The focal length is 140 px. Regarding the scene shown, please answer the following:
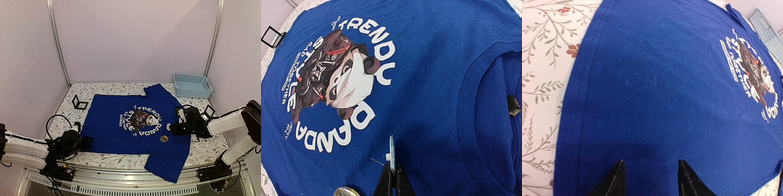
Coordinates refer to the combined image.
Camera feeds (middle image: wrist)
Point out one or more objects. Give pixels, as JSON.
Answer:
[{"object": "silver disc brooch", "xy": [392, 150]}]

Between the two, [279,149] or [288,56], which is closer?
[279,149]

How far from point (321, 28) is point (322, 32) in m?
0.021

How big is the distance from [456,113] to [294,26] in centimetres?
53.7

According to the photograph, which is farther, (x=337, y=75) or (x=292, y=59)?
(x=292, y=59)

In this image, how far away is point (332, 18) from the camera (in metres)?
0.251

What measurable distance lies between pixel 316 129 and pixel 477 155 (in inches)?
7.26

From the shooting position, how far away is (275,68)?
0.298 metres

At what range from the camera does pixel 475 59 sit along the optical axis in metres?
0.120

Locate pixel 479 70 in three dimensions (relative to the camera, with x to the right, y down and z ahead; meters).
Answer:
(0.084, -0.026, 0.115)

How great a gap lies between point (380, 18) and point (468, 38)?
5.20 inches

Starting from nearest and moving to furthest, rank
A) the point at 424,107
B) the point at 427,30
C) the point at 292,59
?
the point at 424,107 < the point at 427,30 < the point at 292,59

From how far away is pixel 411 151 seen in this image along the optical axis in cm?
11.5

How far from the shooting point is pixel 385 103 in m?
0.139

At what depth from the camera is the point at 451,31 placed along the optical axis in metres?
0.140

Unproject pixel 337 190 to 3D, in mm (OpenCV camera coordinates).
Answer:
(-60, 103, 121)

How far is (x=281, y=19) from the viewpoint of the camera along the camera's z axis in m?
0.517

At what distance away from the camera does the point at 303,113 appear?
18.2cm
